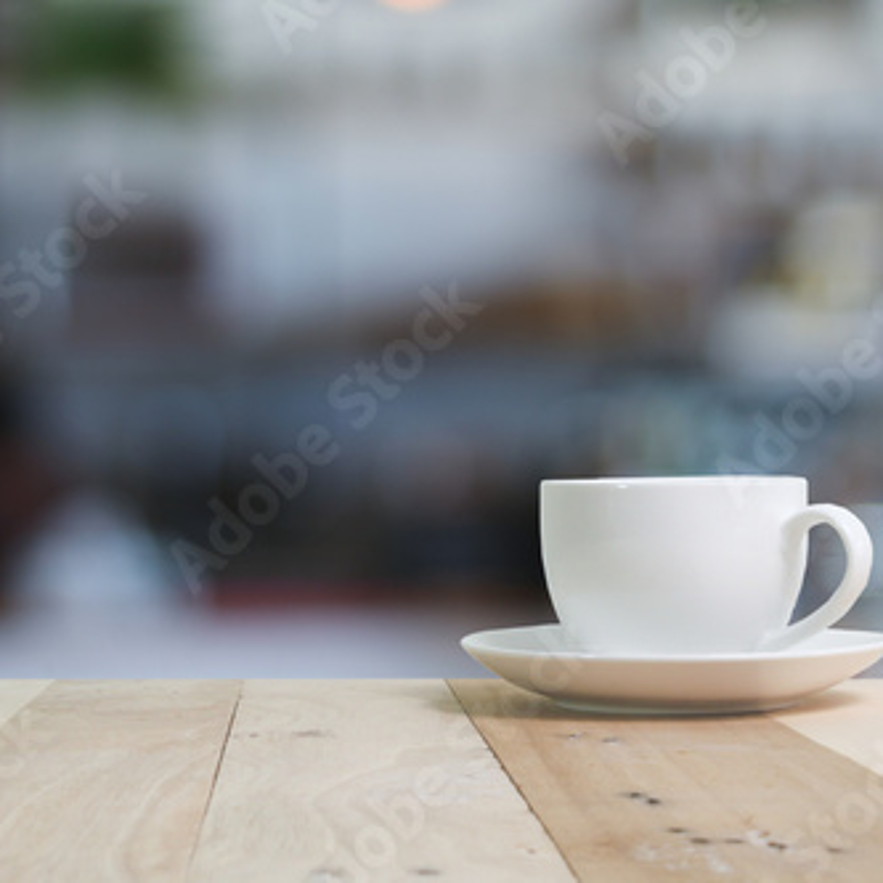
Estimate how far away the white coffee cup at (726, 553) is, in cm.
72.8
